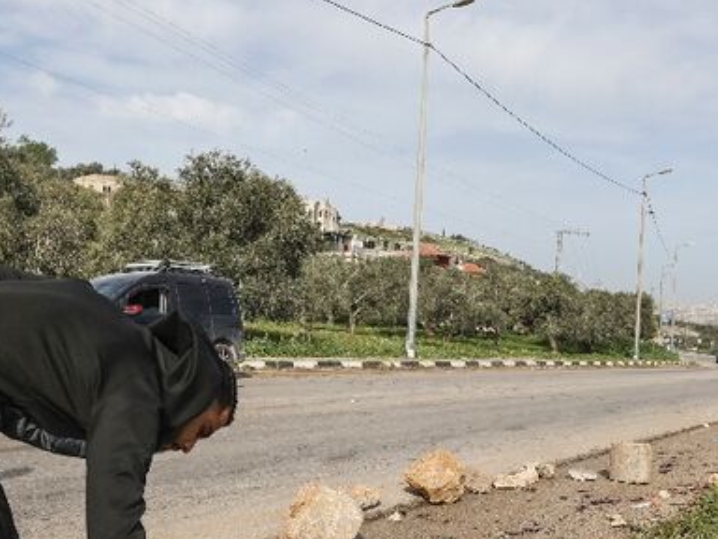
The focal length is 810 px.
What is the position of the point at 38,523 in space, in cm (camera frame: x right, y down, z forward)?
(-202, 160, 494)

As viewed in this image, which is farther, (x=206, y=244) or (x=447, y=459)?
(x=206, y=244)

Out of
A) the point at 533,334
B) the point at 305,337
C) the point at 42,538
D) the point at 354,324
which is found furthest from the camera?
the point at 533,334

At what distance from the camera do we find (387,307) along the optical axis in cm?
5902

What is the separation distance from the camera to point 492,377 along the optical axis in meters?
21.5

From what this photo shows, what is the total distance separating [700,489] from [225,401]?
262 inches

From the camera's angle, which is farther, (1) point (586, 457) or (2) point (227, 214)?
(2) point (227, 214)

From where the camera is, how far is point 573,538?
548 cm

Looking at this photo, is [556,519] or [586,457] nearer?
[556,519]

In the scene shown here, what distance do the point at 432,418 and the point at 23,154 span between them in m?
19.7

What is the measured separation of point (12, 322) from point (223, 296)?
12772mm

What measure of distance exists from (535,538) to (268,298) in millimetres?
24354

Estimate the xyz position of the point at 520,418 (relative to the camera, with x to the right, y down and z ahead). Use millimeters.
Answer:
(2504, 2318, 12338)

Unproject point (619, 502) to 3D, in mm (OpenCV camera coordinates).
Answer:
(2229, 1996, 6751)

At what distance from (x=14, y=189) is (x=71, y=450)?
24.1m

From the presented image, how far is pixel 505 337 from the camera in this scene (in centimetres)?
6628

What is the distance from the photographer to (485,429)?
10.8 m

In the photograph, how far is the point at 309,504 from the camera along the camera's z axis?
494 centimetres

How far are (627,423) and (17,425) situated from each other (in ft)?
38.6

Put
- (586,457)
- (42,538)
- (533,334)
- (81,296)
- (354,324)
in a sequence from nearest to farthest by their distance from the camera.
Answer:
(81,296) → (42,538) → (586,457) → (354,324) → (533,334)

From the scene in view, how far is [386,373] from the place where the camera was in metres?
20.3

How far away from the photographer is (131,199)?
33589 millimetres

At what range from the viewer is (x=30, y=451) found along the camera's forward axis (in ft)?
23.2
